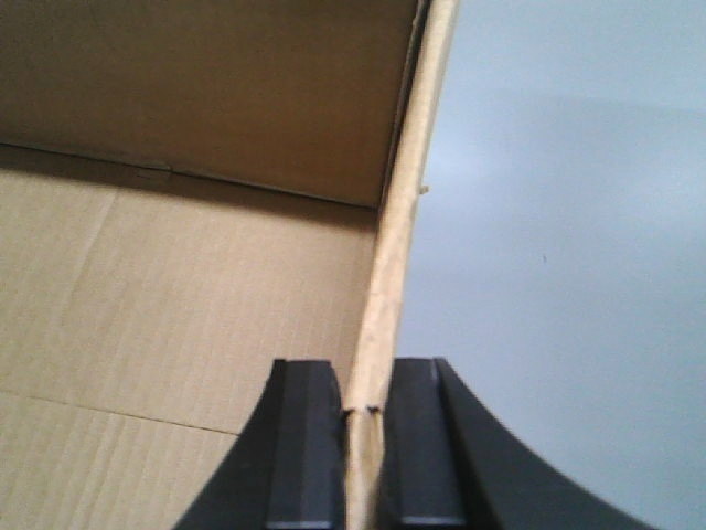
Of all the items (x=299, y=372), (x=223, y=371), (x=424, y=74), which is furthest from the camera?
(x=223, y=371)

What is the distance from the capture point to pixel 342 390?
306 millimetres

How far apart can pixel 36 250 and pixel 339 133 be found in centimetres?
19.3

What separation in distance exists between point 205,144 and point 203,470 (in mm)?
172

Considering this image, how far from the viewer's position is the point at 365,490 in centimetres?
8.8

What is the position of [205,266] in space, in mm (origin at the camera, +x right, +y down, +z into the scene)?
(-85, 12, 317)

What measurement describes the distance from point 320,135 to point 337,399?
206 millimetres

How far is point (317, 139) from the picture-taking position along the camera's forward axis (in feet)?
0.95

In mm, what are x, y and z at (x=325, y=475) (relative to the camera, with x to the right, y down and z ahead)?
(-4, 32, 77)

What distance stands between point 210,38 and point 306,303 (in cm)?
14.6

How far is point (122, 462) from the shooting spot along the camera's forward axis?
10.48 inches

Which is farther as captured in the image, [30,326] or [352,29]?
[30,326]

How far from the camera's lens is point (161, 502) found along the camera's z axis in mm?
259

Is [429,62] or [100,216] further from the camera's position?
[100,216]

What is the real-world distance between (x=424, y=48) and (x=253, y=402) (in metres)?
0.20

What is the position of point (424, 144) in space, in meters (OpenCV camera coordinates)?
(0.018, -0.026, 0.136)

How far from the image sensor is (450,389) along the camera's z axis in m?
0.10

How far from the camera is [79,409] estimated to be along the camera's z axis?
0.915 feet

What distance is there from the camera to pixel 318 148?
0.963 ft

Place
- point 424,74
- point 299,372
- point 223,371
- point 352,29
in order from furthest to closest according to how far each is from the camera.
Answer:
point 223,371
point 352,29
point 424,74
point 299,372

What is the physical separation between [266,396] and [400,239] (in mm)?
45

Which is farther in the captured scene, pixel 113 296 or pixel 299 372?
pixel 113 296

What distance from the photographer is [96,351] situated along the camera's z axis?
0.29 meters
